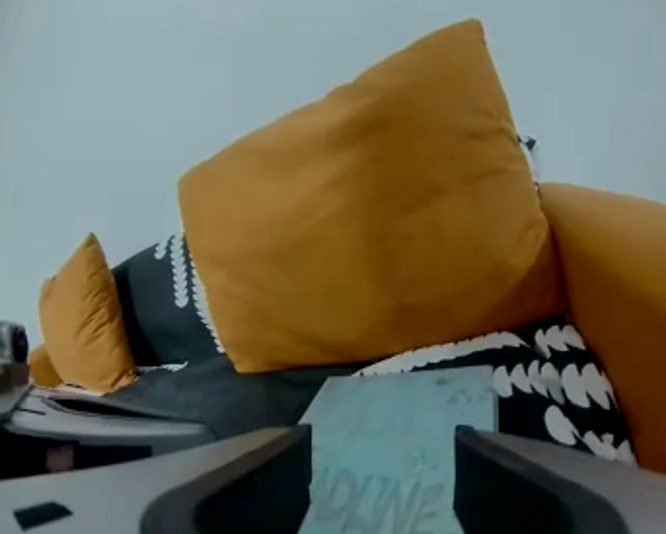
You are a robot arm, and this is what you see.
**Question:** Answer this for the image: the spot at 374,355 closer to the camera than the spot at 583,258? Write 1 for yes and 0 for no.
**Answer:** 0

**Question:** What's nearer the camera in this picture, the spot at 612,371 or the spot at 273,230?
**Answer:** spot at 612,371

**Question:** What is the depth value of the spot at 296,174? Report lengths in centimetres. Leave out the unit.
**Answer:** 33

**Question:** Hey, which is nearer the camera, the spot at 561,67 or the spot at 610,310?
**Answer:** spot at 610,310

